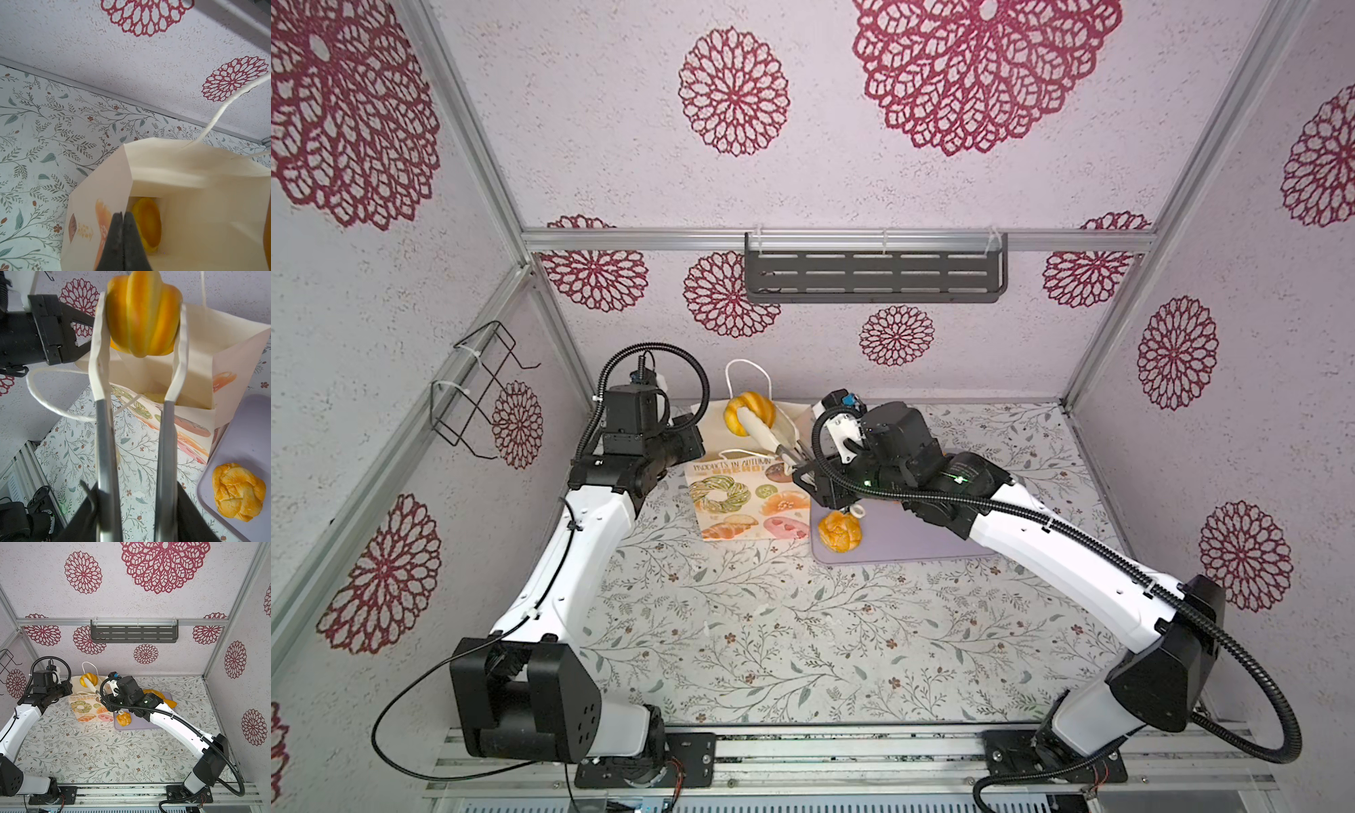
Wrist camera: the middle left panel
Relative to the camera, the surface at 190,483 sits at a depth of 34 cm.
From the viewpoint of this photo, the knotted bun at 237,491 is 27 cm away.
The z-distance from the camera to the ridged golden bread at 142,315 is 10 cm.
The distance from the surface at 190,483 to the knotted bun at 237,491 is 9 cm.
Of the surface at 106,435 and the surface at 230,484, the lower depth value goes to the surface at 106,435.
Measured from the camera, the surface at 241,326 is 15 cm away.
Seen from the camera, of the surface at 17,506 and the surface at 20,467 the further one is the surface at 20,467.
